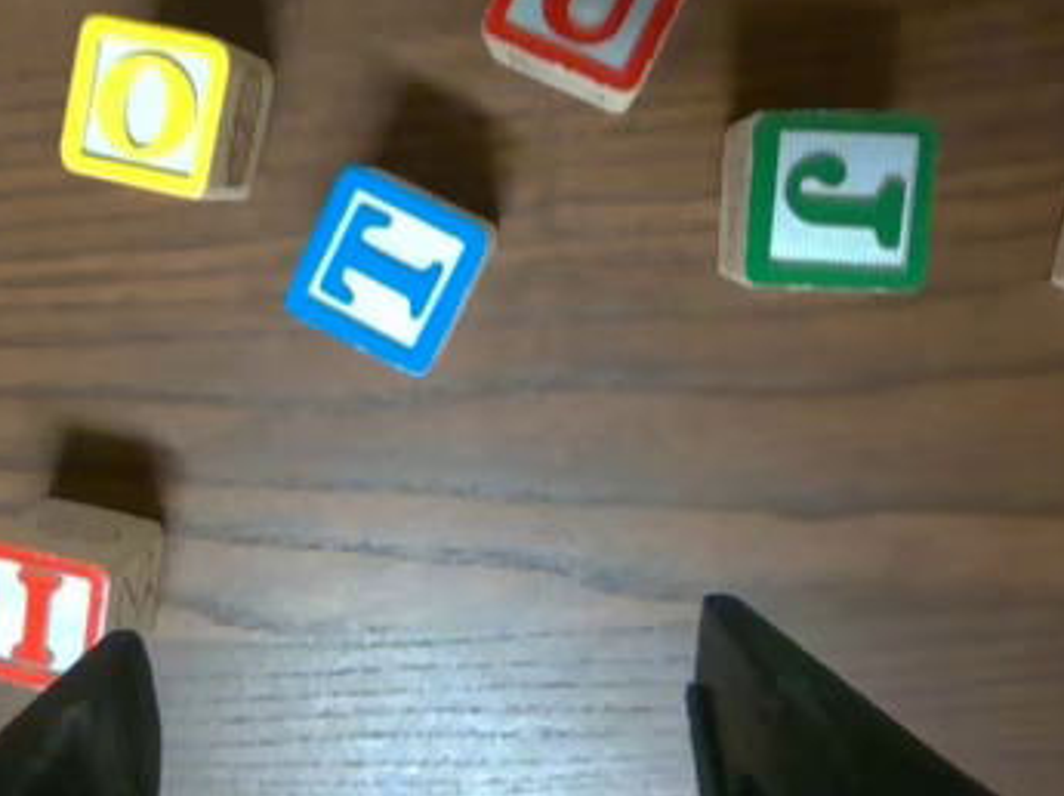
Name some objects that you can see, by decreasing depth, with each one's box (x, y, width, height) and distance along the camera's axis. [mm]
1. wooden letter block: [62, 15, 212, 186]; 187 mm
2. wooden letter block: [287, 167, 206, 209]; 184 mm
3. wooden letter block: [722, 111, 216, 182]; 171 mm

